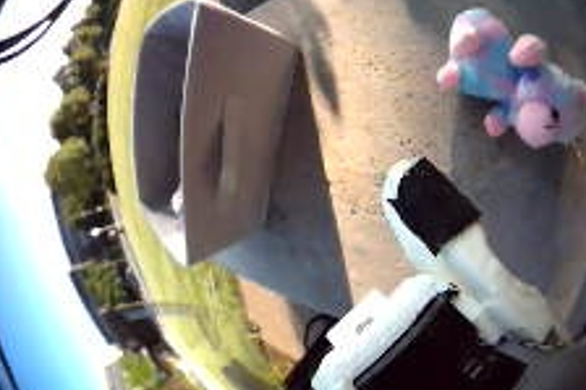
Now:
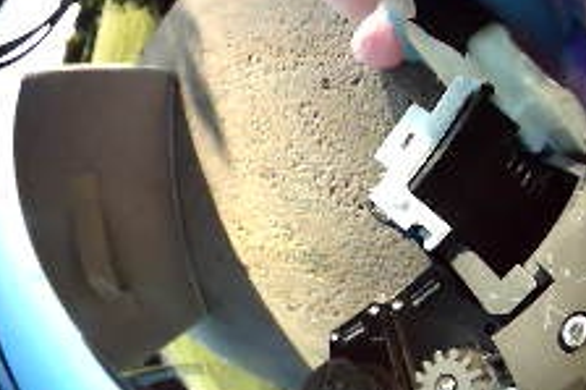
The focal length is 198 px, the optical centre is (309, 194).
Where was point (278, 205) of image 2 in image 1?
[367, 146]
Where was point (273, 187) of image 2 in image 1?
[367, 136]
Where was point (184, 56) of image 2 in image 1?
[310, 38]
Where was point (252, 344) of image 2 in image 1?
[298, 252]
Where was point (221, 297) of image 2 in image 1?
[289, 209]
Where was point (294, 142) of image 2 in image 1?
[386, 117]
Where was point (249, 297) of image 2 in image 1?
[320, 206]
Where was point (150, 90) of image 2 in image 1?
[285, 54]
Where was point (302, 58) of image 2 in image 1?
[400, 78]
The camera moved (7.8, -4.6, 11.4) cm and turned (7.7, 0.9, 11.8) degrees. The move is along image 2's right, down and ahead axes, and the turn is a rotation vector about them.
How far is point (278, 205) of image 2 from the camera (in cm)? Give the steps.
Match in image 1: (367, 146)
Lens distortion: small
Without the rotation = (367, 146) rotated by (-7.7, -0.9, -11.8) degrees = (354, 163)
Shift in x = 354 - 278 = 76 px
Pixels from centre = 354 - 309 = 45 px
Depth = (focal length × move right - pixels from centre × move ahead) / shift = (198 × 7.8 - 45 × 11.4) / 76 = (1544.4 - 513) / 76 = 1031.4 / 76 = 13.6 cm
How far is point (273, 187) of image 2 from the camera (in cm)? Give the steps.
Match in image 1: (367, 136)
Lens distortion: small
Without the rotation = (367, 136) rotated by (-7.7, -0.9, -11.8) degrees = (352, 154)
Shift in x = 352 - 273 = 79 px
Pixels from centre = 352 - 309 = 43 px
Depth = (focal length × move right - pixels from centre × move ahead) / shift = (198 × 7.8 - 43 × 11.4) / 79 = (1544.4 - 490.2) / 79 = 1054.2 / 79 = 13.3 cm
